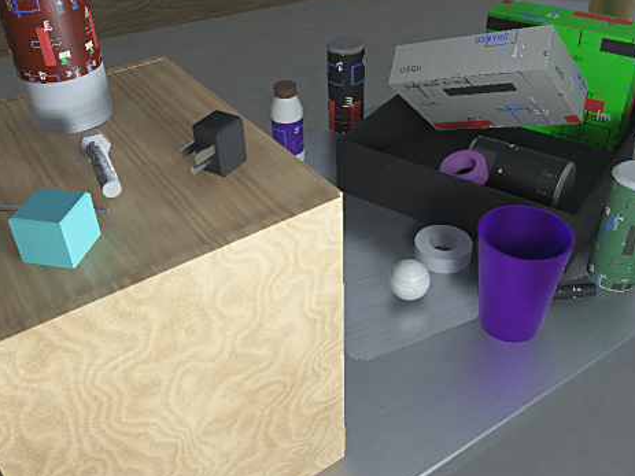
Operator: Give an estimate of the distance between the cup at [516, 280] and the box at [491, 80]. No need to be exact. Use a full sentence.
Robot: Taking depth into account, the cup at [516, 280] and the box at [491, 80] are 30 centimetres apart.
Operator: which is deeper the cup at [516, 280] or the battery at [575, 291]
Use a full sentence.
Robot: Out of the cup at [516, 280] and the battery at [575, 291], the one further from the camera is the battery.
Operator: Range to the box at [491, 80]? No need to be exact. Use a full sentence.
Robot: The box at [491, 80] is at a depth of 81 centimetres.
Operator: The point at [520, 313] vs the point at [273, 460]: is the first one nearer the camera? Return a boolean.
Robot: False
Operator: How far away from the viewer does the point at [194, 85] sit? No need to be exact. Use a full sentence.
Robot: Along the camera's viewing axis, the point at [194, 85] is 54 centimetres out.
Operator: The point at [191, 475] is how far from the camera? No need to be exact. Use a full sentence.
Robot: From the lens, the point at [191, 475] is about 46 centimetres away.
